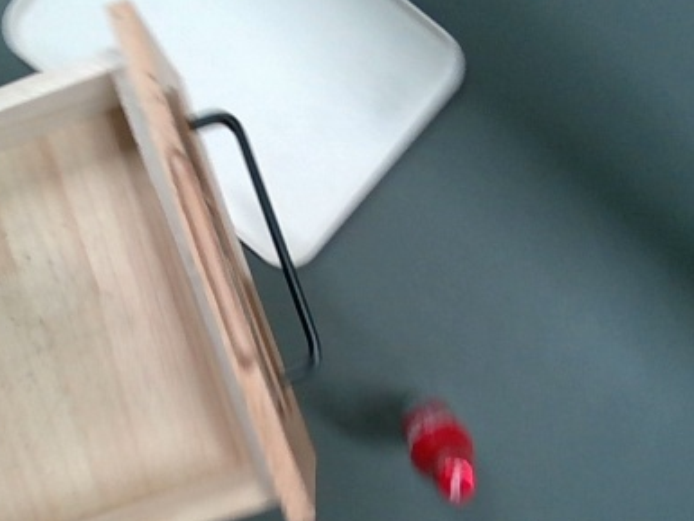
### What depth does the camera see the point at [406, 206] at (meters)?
Roughly 0.679 m

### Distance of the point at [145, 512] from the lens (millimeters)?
Roughly 401 mm

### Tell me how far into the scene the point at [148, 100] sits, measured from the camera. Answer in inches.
Roughly 14.3 in

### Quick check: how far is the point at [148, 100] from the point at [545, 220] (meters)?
Roughly 0.433 m

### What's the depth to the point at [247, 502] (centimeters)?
Roughly 39.0 cm

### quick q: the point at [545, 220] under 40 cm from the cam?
No

